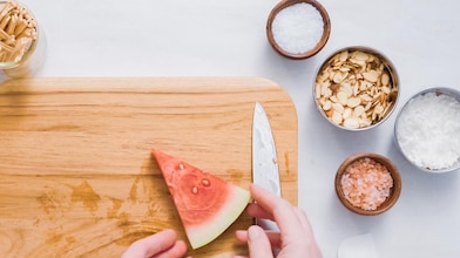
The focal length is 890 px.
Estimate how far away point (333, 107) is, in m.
0.974
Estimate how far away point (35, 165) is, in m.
0.985
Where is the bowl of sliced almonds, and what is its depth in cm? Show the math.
Location: (356, 88)
Edge pixels: (317, 108), (394, 68)
Apparent span = sqrt((394 - 317)**2 + (108 - 68)**2) = 87 px
Actual span ~ 9.5 cm
Depth = focal length * actual span / apparent span = 890 * 9.5 / 87 = 97.2 cm
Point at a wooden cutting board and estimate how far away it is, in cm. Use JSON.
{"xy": [115, 195], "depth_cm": 98.0}
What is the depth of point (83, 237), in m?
0.981
